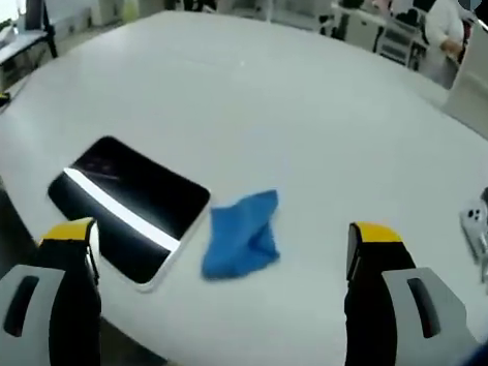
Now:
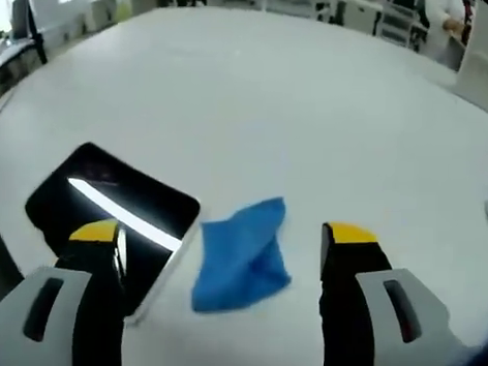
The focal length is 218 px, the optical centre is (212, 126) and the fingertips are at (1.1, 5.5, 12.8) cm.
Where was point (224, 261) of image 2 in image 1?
[229, 238]
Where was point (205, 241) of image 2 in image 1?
[213, 222]
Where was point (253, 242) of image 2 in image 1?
[252, 224]
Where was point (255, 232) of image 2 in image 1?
[254, 216]
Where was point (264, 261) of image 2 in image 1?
[259, 239]
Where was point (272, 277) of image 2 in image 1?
[264, 253]
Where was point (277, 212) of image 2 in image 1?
[272, 201]
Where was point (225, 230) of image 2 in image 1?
[231, 214]
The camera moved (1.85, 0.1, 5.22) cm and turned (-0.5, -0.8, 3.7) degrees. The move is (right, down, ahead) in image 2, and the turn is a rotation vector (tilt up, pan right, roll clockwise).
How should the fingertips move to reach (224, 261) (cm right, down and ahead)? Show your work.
Same point in image 1: (229, 238)
Lens distortion: too large to triangulate
Depth ~ 16.5 cm
Right of the camera ~ 1.1 cm
Down from the camera ~ 11.8 cm
From the fingertips = (right, down, depth) - fingertips = (1.1, 11.8, 16.5) - (1.1, 5.5, 12.8) = (0.0, 6.3, 3.7) cm
Between the fingers? no
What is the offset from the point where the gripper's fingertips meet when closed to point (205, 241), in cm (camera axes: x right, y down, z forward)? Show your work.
Same point in image 1: (213, 222)
Lens distortion: too large to triangulate
Depth ~ 19.4 cm
Right of the camera ~ -0.7 cm
Down from the camera ~ 11.3 cm
From the fingertips = (right, down, depth) - fingertips = (-0.7, 11.3, 19.4) - (1.1, 5.5, 12.8) = (-1.8, 5.8, 6.6) cm
Between the fingers? no
